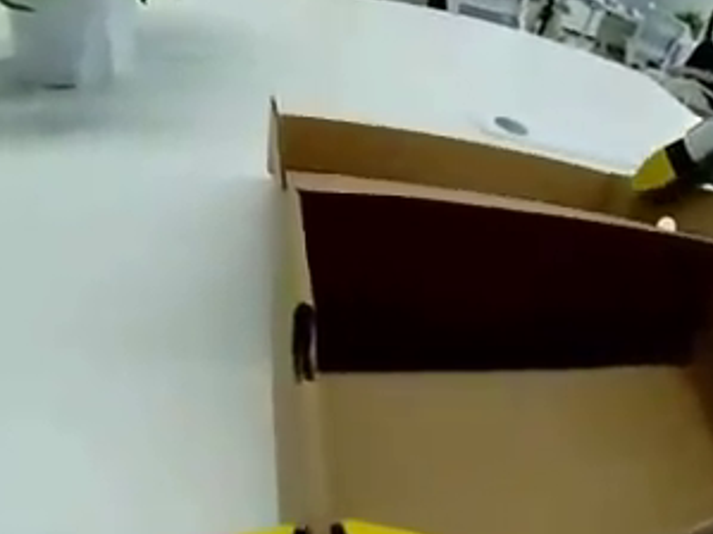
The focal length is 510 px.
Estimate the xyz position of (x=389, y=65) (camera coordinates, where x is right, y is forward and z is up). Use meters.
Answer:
(0.045, 0.607, 0.257)

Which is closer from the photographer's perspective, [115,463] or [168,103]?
[115,463]

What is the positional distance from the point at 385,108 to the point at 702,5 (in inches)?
255.76

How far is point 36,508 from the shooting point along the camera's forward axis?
6.34 inches

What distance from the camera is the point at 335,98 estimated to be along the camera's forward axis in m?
0.493

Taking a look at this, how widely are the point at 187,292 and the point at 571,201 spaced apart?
31.4cm

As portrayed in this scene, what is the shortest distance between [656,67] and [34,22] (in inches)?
163.36

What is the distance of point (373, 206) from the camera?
0.202 metres

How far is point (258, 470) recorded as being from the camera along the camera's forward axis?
0.201 meters

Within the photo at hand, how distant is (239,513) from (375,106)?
0.418 m

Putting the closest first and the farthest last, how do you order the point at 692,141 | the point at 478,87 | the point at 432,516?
the point at 432,516 < the point at 692,141 < the point at 478,87

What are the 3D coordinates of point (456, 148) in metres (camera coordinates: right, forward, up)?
(0.075, 0.366, 0.089)

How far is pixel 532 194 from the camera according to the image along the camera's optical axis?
392mm

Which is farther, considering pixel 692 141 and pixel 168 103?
pixel 168 103

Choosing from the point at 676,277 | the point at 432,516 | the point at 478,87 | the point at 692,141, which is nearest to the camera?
the point at 432,516

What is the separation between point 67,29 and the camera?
388 millimetres

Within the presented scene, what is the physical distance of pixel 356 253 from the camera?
213 mm

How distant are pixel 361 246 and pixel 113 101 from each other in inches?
13.71

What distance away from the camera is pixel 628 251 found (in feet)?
0.787

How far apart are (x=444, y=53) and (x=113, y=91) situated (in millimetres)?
484

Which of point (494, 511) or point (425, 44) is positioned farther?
point (425, 44)

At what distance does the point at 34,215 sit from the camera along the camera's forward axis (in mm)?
290

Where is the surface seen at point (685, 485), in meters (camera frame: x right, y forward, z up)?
(0.182, 0.213, -0.114)
